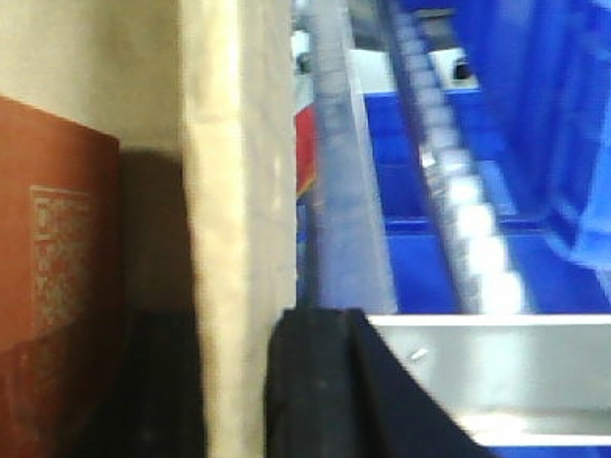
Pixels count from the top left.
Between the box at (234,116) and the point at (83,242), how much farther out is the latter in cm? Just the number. 9.7
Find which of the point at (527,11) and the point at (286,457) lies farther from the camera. point at (527,11)
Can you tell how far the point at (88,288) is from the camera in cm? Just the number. 18.9
